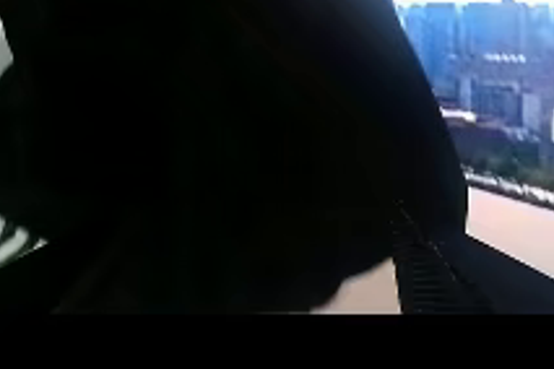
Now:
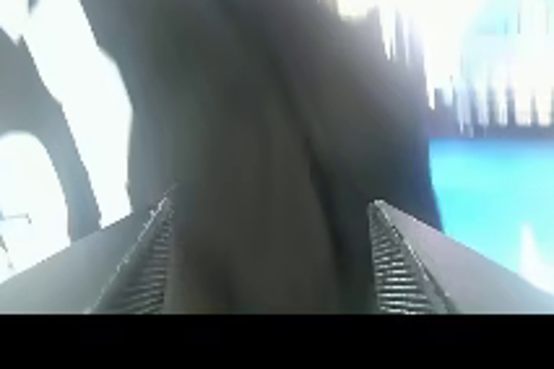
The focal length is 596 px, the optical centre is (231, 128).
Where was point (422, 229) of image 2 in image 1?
on the gripper
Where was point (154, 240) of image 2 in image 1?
on the gripper
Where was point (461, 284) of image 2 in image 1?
on the gripper
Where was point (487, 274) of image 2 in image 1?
on the gripper
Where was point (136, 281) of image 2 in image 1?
on the gripper
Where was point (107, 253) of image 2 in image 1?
on the gripper
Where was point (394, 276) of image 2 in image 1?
on the gripper
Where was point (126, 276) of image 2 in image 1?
on the gripper
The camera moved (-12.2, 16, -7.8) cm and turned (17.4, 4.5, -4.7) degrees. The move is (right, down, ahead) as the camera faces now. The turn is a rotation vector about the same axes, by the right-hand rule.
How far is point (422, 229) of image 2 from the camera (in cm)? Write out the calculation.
Same point in image 1: it moves with the camera, so can't triangulate
Depth ≈ 14.0 cm
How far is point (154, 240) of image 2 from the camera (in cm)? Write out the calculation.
Same point in image 1: it moves with the camera, so can't triangulate
Depth ≈ 15.0 cm
